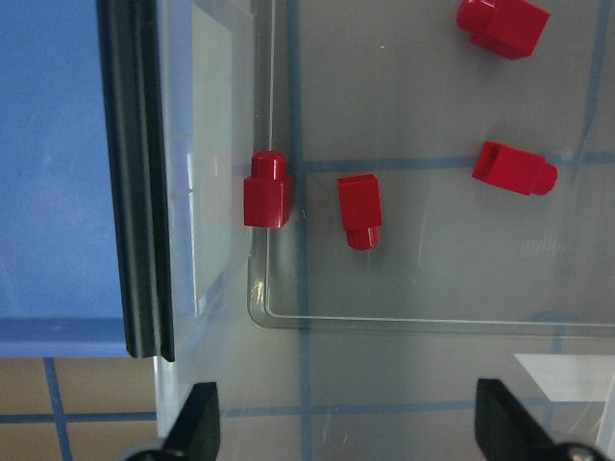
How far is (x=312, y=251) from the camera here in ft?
1.277

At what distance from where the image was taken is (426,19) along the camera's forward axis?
1.123 ft

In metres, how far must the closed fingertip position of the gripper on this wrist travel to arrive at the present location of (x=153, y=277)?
0.099

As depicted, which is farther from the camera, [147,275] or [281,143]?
[281,143]

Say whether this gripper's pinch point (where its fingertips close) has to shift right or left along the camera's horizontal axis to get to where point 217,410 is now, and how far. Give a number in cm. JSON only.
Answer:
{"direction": "left", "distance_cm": 4.3}

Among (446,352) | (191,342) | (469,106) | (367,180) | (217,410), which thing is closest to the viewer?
(217,410)

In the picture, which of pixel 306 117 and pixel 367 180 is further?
pixel 306 117

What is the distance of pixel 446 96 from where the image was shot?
1.171 ft

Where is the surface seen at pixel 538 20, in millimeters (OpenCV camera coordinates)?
(161, -149, 313)

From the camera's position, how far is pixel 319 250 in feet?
1.277

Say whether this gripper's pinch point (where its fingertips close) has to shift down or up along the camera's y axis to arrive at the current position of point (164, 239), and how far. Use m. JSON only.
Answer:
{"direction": "up", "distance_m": 0.054}

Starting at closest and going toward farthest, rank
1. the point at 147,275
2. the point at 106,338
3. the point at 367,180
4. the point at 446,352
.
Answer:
the point at 147,275
the point at 367,180
the point at 106,338
the point at 446,352

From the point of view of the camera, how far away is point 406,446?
0.442m

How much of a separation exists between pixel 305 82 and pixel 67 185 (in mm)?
216

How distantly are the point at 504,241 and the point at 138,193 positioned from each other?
1.028 feet

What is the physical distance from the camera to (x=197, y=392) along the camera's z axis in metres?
0.138

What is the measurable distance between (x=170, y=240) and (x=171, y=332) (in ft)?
0.144

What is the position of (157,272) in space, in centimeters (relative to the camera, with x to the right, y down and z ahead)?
(-6.9, 1.8, 20.0)

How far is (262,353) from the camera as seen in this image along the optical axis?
0.412m

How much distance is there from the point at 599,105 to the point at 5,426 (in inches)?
24.15

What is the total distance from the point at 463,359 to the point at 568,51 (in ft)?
0.908

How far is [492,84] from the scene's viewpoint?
35.5 cm

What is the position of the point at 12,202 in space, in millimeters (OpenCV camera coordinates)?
(-252, -26, 376)

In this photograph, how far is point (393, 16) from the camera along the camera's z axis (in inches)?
13.46

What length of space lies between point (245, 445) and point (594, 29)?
1.556 ft

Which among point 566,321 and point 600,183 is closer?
point 600,183

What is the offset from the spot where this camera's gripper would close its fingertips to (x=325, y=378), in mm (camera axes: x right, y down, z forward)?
(2, 81, 261)
